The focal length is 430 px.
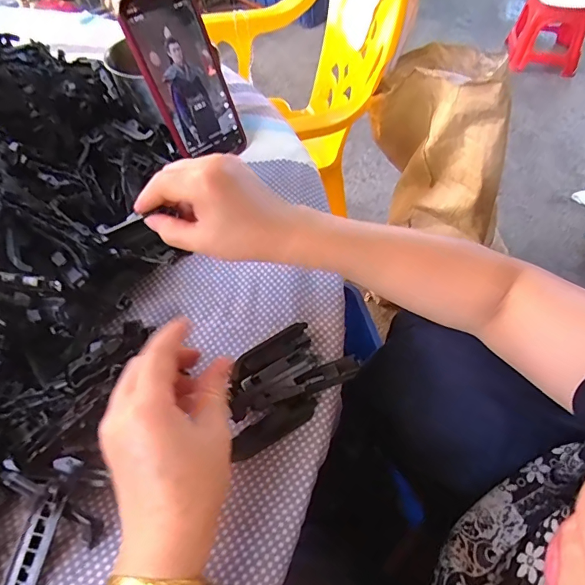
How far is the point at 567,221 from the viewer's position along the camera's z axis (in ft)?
4.84

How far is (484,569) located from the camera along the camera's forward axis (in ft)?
1.05

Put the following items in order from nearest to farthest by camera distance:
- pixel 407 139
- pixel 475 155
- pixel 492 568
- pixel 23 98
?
pixel 492 568
pixel 23 98
pixel 475 155
pixel 407 139

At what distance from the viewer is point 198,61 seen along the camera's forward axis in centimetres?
44.0

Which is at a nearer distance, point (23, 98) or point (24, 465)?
point (24, 465)

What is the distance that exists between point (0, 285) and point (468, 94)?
2.570ft

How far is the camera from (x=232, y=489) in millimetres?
297

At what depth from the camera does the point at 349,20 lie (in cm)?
89.5

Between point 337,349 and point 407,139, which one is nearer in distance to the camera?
point 337,349

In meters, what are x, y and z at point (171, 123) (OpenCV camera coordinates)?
(-0.119, -0.168, 0.450)

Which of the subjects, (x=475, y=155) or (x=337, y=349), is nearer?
(x=337, y=349)

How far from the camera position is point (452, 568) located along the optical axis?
12.04 inches

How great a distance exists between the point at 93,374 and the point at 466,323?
30.5cm

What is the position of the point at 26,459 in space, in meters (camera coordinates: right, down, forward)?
(-0.178, 0.113, 0.300)

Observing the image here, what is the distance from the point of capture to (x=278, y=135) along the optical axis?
1.669 feet

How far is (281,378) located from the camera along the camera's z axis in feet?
1.02

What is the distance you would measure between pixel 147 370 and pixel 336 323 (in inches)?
6.81

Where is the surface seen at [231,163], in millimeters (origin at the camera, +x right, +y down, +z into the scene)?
(-44, -95, 328)

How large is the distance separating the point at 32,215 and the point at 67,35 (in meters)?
0.43

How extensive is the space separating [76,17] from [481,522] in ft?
2.69

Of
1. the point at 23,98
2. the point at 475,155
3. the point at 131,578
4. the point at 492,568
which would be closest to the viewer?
the point at 131,578

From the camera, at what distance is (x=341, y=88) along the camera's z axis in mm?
1000

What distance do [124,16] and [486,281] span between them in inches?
15.14
